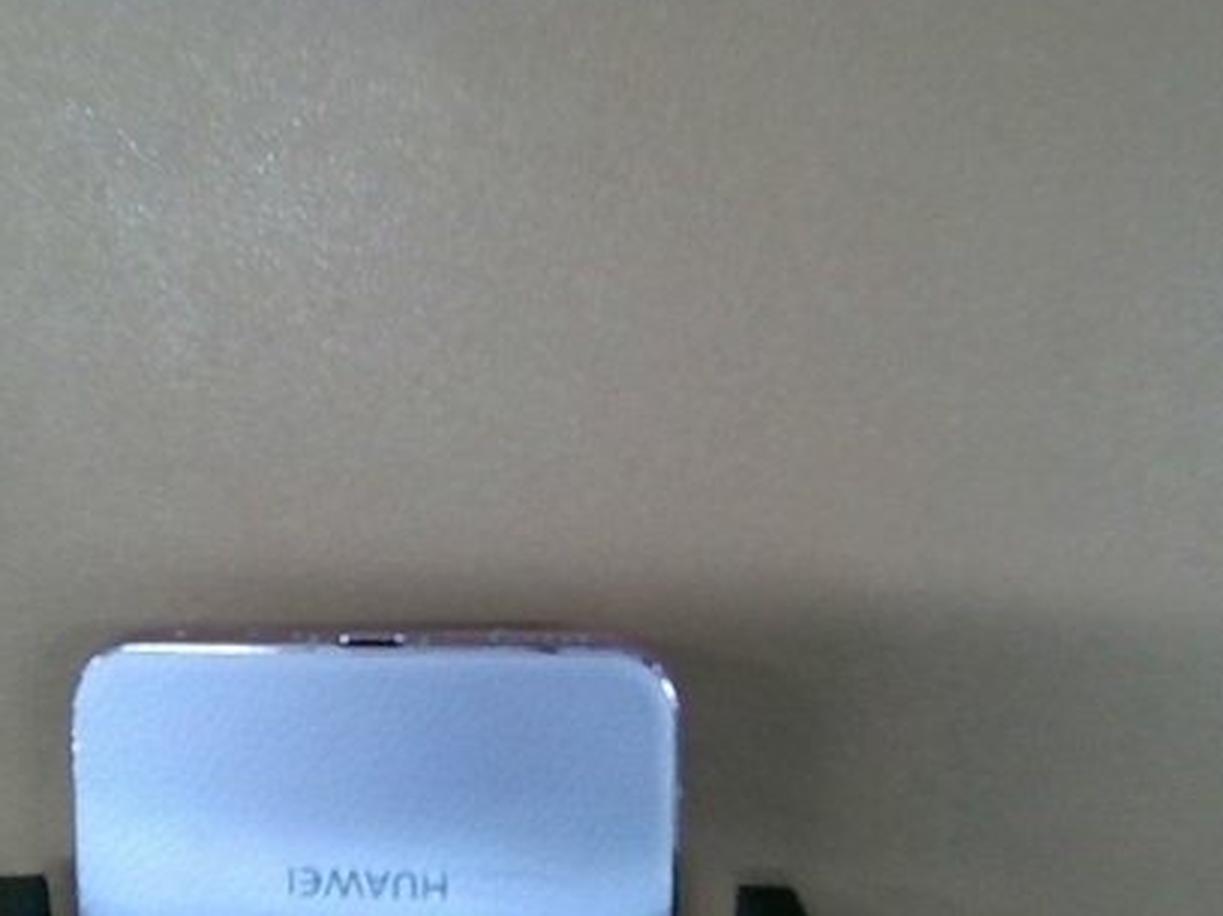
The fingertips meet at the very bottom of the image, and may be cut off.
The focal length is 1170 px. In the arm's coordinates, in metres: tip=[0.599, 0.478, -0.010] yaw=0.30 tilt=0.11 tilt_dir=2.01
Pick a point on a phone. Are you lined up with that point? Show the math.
Phone: at (377, 854)
Spot straight below the gripper: (405, 914)
Offset right in the image ≈ -0.001 m
Offset up in the image ≈ 0.016 m
Image right, in the arm's axes = (cos(yaw), sin(yaw)) = (cos(0.30), sin(0.30)) = (0.955, 0.296)
Image up, in the arm's axes = (-sin(yaw), cos(yaw)) = (-0.296, 0.955)
Move = offset right × image right + offset up × image up = -0.001 × (0.955, 0.296) + 0.016 × (-0.296, 0.955) = (-0.006, 0.015) m
Target = tip + move = (0.599, 0.478) + (-0.006, 0.015) = (0.593, 0.493) m
Distance to move = √((-0.006)² + 0.015²) = 0.016 m
Lined up (within 0.02 m)? 0.016 < 0.02, so yes
